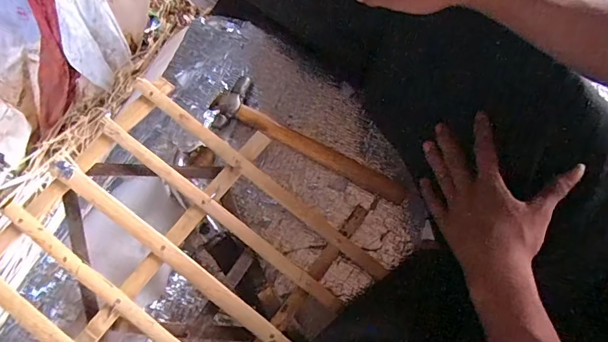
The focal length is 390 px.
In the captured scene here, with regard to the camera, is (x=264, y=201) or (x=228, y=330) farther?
(x=264, y=201)

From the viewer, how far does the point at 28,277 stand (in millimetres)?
482

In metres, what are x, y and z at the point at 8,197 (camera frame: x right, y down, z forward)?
(-0.774, 0.069, 1.032)

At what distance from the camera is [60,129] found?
3.394ft

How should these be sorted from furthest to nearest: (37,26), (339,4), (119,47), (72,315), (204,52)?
(119,47) → (37,26) → (204,52) → (339,4) → (72,315)

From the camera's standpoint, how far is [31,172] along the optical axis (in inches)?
40.63

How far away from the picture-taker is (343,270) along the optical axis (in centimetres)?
48.7

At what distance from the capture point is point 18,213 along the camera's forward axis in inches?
17.10

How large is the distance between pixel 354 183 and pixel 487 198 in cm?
17.3

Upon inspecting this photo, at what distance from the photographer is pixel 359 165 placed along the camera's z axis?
1.684 feet

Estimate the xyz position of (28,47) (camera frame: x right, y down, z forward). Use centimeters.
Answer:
(-60.6, -27.1, 86.6)

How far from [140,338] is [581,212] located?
0.475 metres

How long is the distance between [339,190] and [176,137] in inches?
8.96

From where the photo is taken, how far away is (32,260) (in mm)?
498

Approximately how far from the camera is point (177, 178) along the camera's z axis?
46.7 centimetres

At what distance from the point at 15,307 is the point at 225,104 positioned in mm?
321

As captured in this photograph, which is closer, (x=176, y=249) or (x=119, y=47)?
(x=176, y=249)

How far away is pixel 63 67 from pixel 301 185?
0.767 m

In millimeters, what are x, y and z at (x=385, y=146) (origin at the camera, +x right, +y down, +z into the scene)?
(110, -33, 529)

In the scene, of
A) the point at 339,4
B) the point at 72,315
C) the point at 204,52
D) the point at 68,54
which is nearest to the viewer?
the point at 72,315

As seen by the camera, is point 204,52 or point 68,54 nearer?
point 204,52

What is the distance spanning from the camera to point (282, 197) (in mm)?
481

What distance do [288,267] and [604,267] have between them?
0.303 metres
